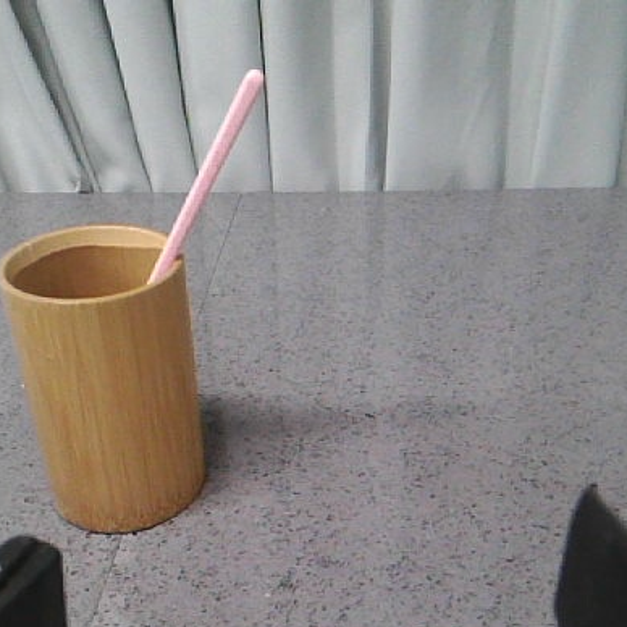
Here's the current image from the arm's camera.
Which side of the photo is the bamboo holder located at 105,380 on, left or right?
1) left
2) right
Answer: 1
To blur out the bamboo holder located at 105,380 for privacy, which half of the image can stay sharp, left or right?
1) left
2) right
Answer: 2
